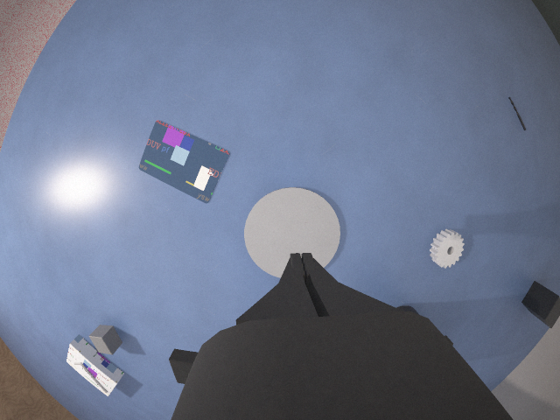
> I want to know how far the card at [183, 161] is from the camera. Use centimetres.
21.6 cm
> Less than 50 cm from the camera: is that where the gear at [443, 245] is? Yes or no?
Yes
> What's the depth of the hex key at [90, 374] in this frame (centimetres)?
25.8 cm
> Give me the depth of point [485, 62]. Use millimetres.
182 mm
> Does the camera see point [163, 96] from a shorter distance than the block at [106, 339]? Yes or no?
Yes
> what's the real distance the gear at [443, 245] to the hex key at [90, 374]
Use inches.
22.0 in
